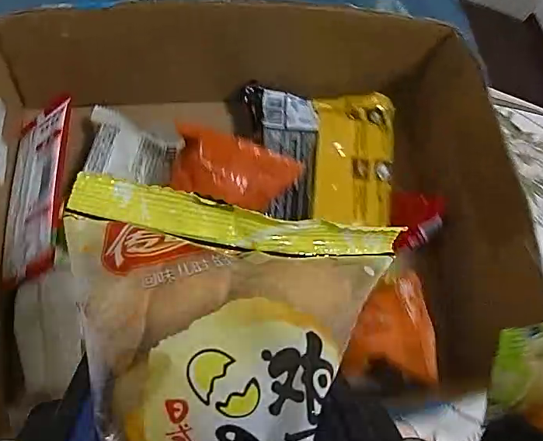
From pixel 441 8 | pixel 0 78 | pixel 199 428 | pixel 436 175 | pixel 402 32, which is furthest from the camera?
pixel 441 8

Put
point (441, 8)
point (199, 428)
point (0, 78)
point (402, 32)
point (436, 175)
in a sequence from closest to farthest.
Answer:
1. point (199, 428)
2. point (0, 78)
3. point (402, 32)
4. point (436, 175)
5. point (441, 8)

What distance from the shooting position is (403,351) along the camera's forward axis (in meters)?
0.30

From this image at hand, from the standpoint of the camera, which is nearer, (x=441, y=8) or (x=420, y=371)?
(x=420, y=371)

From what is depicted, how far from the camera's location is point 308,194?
0.32 m

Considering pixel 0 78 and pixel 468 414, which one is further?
pixel 468 414

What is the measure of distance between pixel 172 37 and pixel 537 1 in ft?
7.99

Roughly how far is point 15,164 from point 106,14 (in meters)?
0.13

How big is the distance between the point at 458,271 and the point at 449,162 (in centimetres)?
8.3

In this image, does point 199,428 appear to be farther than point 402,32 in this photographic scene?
No

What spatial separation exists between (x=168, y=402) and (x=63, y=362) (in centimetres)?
19.9

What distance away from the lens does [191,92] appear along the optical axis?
356 mm

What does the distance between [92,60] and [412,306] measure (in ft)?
0.90

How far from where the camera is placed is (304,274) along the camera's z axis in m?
0.12

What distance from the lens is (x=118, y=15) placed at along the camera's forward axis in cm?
26.7

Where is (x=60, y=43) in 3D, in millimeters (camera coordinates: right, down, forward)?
(-135, -118, 278)

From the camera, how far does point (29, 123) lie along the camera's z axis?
0.33 m

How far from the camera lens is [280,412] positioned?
99 millimetres

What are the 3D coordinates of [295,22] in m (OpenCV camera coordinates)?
(0.019, -0.131, 0.301)

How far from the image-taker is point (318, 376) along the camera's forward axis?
0.346 feet

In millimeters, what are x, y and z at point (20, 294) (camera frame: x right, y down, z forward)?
(-155, 46, 267)

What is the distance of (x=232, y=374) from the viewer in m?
0.10

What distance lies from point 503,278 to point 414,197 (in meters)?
0.09
